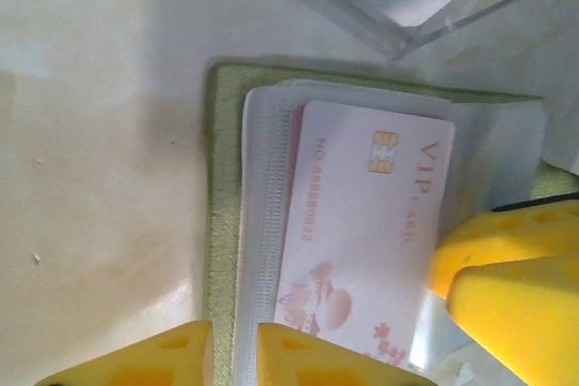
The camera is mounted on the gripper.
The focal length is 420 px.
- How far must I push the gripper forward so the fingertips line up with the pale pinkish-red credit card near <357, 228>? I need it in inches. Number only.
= 1.2
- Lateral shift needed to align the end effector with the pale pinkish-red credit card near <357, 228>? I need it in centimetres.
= right: 3.4
